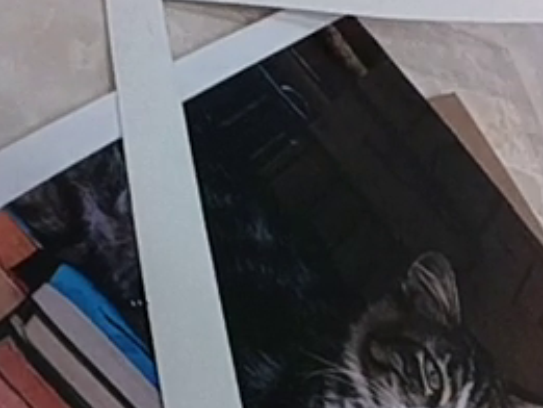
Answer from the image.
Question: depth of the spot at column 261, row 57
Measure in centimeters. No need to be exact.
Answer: 32 cm

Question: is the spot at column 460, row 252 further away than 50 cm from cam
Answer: nope

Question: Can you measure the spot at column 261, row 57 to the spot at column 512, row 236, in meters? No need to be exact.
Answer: 0.15 m

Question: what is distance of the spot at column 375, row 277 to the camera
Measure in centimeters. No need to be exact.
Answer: 29 cm

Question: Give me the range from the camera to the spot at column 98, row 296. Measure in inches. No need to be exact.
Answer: 9 in

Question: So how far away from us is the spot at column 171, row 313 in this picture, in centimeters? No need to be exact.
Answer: 23 cm

